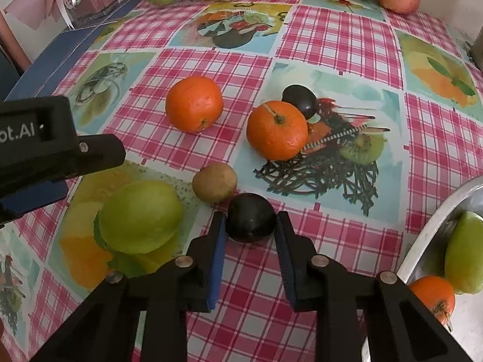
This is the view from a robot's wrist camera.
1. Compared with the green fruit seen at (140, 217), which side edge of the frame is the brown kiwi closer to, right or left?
right
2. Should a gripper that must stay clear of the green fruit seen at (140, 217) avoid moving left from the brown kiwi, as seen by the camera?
yes
